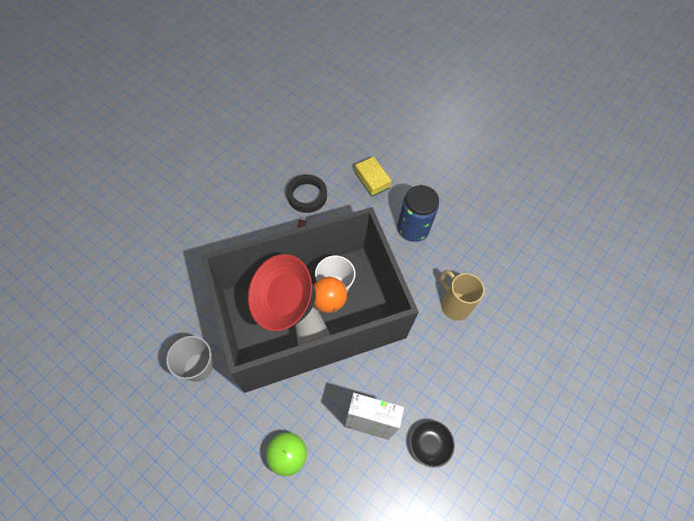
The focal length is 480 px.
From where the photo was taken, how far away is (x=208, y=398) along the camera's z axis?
1035mm

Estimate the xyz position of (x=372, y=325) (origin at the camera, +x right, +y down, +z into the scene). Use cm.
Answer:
(5.0, 12.6, 94.3)

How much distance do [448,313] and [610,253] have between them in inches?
18.53

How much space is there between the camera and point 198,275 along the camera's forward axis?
1.162 meters

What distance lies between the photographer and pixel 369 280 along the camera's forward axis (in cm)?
116.9

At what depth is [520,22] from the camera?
1621 millimetres

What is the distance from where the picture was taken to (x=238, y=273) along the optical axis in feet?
3.607

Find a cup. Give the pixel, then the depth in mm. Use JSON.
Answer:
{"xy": [190, 359], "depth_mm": 1067}

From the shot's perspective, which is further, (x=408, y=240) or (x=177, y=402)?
(x=408, y=240)

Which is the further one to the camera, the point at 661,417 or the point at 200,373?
the point at 661,417

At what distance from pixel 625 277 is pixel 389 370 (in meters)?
0.642

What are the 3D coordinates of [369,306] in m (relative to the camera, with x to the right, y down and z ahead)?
(0.052, 0.107, 1.140)

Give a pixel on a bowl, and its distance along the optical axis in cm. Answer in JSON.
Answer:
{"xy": [432, 444], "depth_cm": 100.6}

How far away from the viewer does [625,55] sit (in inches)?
61.69

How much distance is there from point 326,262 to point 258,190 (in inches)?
12.38

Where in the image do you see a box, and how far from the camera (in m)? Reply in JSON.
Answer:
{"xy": [374, 416], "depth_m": 0.860}

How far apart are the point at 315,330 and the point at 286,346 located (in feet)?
0.375

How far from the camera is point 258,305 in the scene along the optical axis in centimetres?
100.3

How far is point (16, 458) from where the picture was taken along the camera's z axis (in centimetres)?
96.8

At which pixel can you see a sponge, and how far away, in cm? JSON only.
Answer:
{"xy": [372, 176], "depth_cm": 126.7}

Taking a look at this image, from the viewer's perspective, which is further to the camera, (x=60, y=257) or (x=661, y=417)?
(x=60, y=257)
